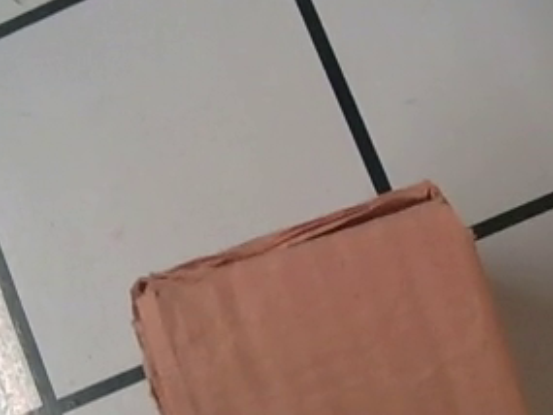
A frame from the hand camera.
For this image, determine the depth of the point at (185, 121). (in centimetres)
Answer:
Depth: 20.5 cm.
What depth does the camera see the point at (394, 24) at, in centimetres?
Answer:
Estimated at 20.1 cm.
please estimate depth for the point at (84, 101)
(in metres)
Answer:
Approximately 0.210 m.
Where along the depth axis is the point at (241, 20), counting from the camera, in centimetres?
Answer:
20.8 cm or so.
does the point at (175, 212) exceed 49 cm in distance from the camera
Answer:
Nope
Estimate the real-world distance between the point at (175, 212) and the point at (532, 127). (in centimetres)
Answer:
Estimated: 9.3 cm.
